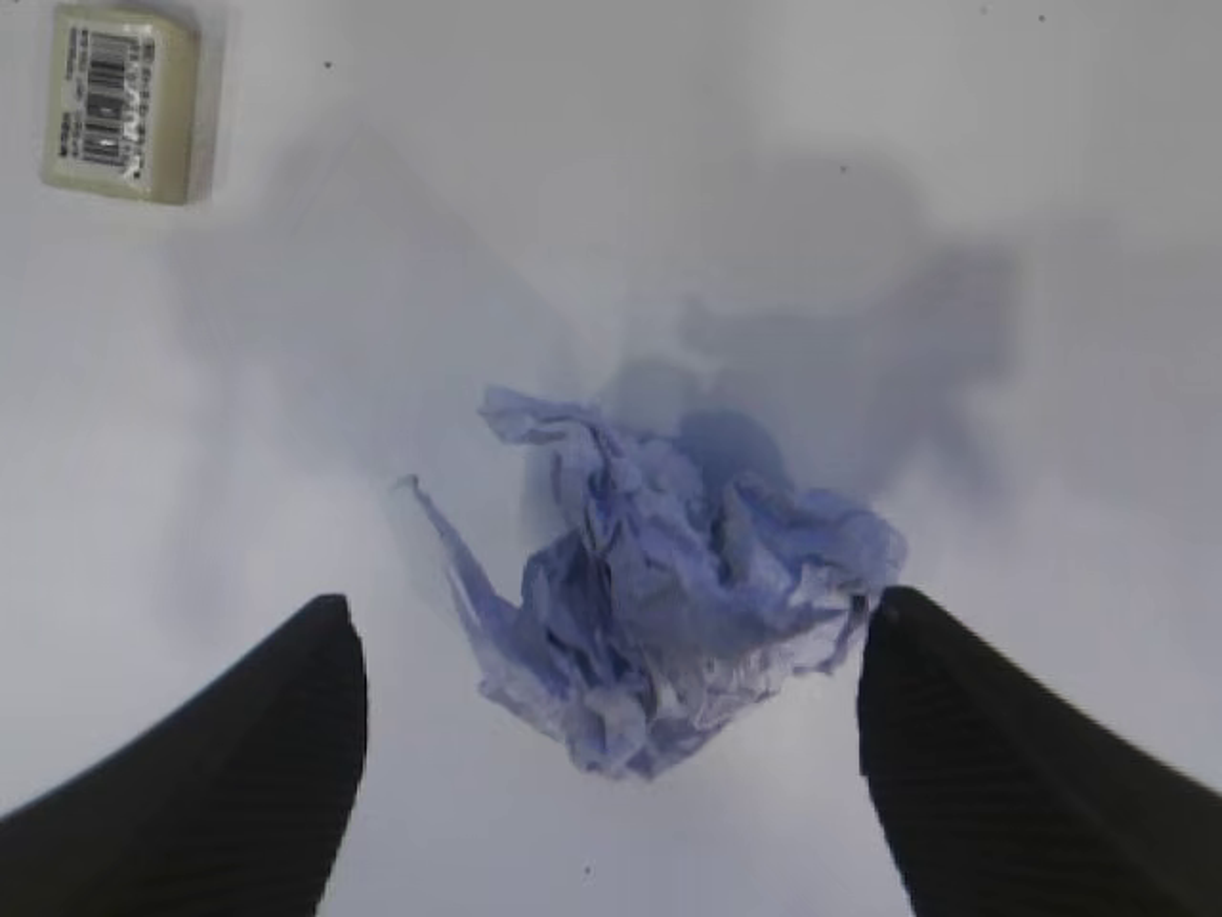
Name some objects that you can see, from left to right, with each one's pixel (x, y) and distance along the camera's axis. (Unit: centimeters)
beige eraser: [121, 107]; 16.7 cm
crumpled purple tissue paper: [669, 608]; 12.7 cm

